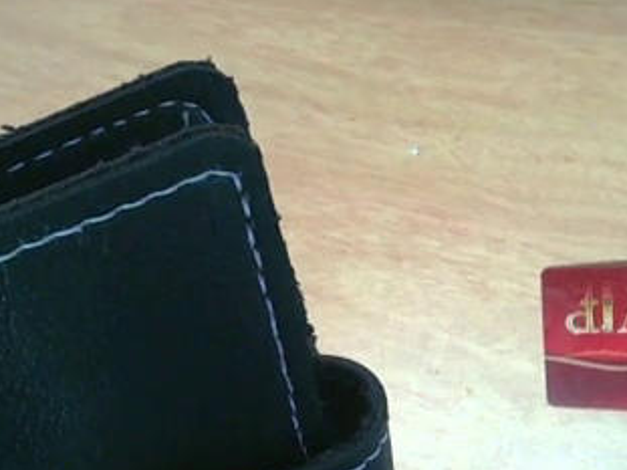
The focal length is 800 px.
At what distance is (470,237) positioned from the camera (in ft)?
1.027

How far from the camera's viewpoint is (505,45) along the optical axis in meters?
0.301

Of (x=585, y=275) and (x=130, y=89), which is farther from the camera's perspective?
(x=585, y=275)

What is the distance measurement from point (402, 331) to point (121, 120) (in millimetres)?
259

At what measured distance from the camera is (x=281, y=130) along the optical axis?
0.340 meters

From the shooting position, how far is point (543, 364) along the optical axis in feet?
1.009

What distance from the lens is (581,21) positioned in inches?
11.44

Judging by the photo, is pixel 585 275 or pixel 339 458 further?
pixel 585 275

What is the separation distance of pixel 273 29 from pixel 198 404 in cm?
27.3

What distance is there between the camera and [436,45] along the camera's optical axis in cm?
31.1

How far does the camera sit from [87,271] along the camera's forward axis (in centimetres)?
7.1

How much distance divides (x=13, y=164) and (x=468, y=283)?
0.256 metres

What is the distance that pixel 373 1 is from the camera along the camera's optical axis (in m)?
0.318

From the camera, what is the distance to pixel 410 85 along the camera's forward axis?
316 mm

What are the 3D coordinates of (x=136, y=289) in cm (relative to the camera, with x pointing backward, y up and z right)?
(-7.4, -0.5, -1.7)

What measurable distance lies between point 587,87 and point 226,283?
245 millimetres

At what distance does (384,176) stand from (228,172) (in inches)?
10.03

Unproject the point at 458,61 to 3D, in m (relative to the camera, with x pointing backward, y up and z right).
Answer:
(-0.308, 0.063, 0.053)

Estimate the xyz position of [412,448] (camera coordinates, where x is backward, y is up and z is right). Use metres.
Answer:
(-0.332, -0.090, 0.042)

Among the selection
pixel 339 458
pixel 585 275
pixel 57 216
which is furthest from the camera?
pixel 585 275

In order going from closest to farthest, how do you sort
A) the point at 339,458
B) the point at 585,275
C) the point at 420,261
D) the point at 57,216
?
the point at 57,216
the point at 339,458
the point at 585,275
the point at 420,261
